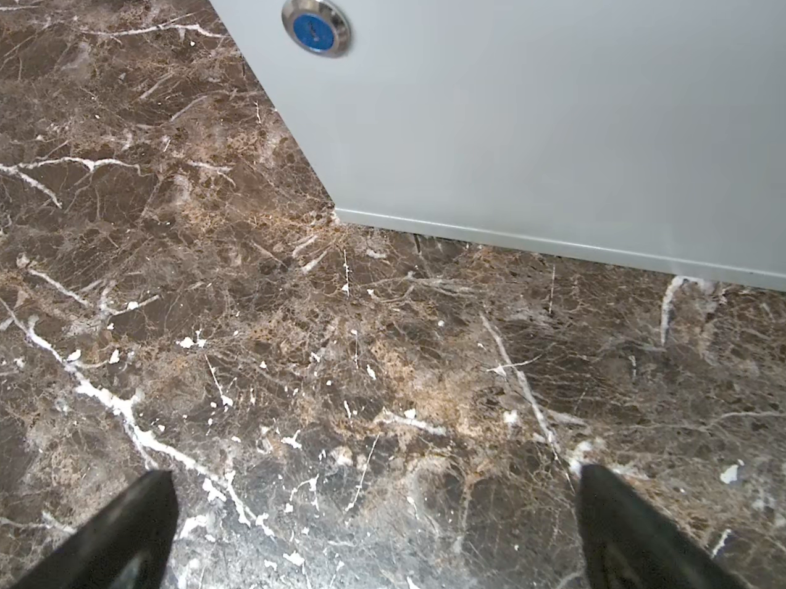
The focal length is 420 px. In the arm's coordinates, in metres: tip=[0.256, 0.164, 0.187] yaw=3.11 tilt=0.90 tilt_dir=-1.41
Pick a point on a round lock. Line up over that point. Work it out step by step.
Round lock: at (315, 24)
Where the gripper would land: (437, 459)
Gap right in the image ≈ -0.019 m
Gap up in the image ≈ 0.139 m
Image right, in the arm's axes = (cos(yaw), sin(yaw)) = (cos(3.11), sin(3.11)) = (-1.000, 0.032)
Image up, in the arm's axes = (-sin(yaw), cos(yaw)) = (-0.032, -1.000)
Move = gap right × image right + gap up × image up = -0.019 × (-1.000, 0.032) + 0.139 × (-0.032, -1.000) = (0.015, -0.140) m
Target = tip + move = (0.256, 0.164) + (0.015, -0.140) = (0.271, 0.024) m
Length of the move = √(0.015² + (-0.140)²) = 0.141 m
Already lined up (within 0.02 m)? 0.141 ≥ 0.02, so no
